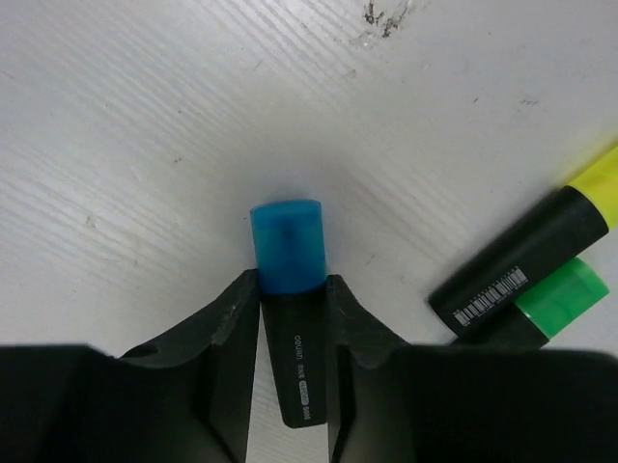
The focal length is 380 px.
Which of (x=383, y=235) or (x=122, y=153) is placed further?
(x=383, y=235)

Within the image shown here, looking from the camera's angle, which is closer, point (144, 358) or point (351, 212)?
point (144, 358)

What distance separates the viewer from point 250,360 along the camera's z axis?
0.376ft

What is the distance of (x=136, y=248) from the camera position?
14.6 centimetres

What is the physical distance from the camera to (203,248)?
149 millimetres

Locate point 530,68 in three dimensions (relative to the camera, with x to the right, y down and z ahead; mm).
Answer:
(83, -63, 138)

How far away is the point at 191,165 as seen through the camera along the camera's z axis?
0.138 meters

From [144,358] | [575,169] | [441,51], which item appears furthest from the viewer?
[575,169]

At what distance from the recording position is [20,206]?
136 millimetres

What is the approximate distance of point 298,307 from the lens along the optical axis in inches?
5.52

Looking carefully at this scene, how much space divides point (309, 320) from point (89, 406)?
0.361 ft

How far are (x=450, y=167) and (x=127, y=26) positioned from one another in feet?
0.408

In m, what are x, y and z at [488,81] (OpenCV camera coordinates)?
(0.067, -0.057, 0.138)

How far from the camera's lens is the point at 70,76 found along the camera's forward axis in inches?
4.86

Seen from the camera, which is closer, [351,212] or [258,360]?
[351,212]

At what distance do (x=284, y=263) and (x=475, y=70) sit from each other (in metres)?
0.099

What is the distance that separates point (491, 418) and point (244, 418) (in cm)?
9.0

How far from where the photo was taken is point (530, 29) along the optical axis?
13.3 cm

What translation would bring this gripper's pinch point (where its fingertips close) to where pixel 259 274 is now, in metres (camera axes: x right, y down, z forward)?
(-0.012, -0.003, -0.008)

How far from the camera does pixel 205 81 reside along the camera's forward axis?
0.421 ft

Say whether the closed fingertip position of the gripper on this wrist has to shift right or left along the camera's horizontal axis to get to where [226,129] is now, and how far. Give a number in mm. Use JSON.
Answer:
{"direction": "left", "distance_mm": 23}

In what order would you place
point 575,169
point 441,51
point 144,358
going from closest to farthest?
1. point 144,358
2. point 441,51
3. point 575,169

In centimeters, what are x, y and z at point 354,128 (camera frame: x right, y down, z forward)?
(1.8, -4.0, 13.9)

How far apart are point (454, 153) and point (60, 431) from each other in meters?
0.147

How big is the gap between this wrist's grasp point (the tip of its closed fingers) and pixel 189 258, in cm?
4.1

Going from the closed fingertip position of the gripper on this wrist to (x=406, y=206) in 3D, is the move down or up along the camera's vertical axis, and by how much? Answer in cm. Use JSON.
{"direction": "up", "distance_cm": 2.9}
